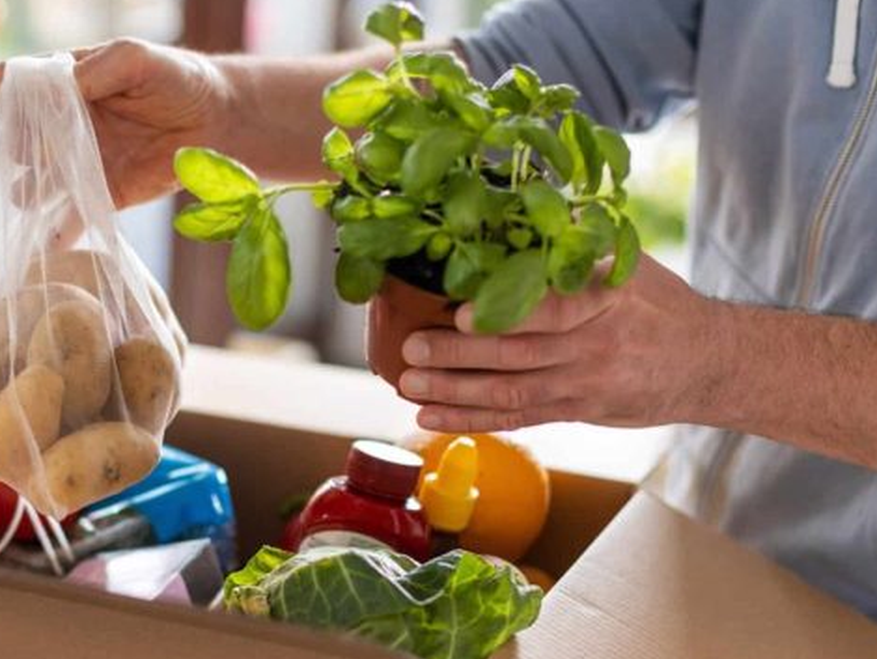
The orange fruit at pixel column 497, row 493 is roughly 0.2 ft across.
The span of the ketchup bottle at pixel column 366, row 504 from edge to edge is 0.3 ft.
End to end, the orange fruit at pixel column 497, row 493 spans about 0.3 ft.
